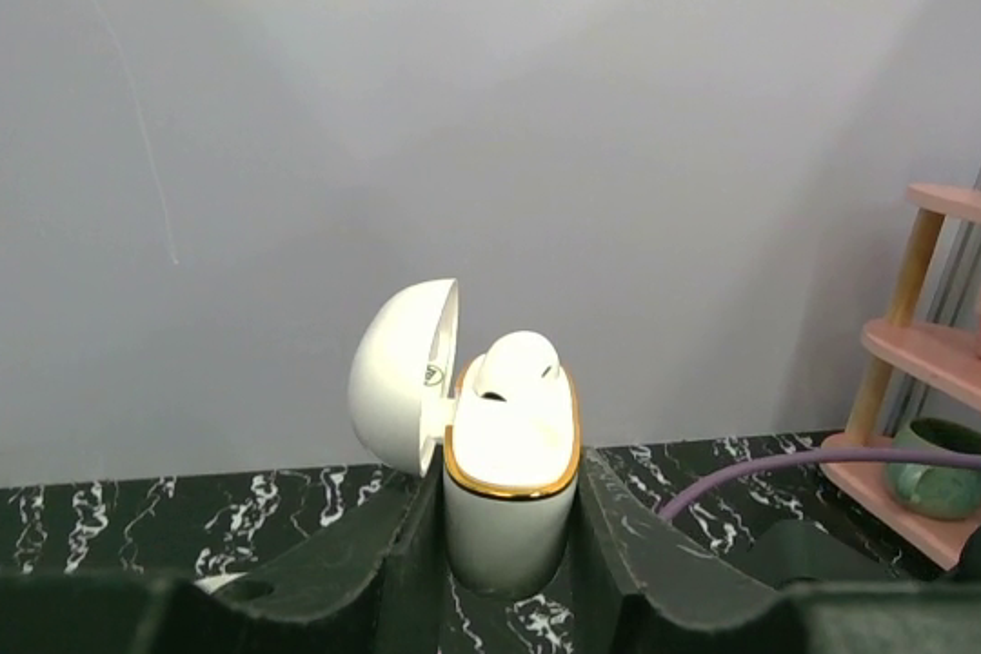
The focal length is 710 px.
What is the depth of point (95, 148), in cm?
59.0
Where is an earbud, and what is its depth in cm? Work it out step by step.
Pixel: (520, 360)
Edge pixels: (480, 366), (558, 366)
Apparent size = 558 - 480 = 78 px
Physical size ~ 1.5 cm
Distance from the camera = focal length * physical size / apparent size = 710 * 1.5 / 78 = 13.7 cm
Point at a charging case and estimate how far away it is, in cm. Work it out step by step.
Pixel: (511, 445)
Edge pixels: (389, 301), (562, 548)
Apparent size = sqrt((562 - 389)**2 + (548 - 301)**2) = 302 px
Physical size ~ 5.2 cm
Distance from the camera = focal length * physical size / apparent size = 710 * 5.2 / 302 = 12.2 cm
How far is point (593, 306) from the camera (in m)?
0.809
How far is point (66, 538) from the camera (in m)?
0.635
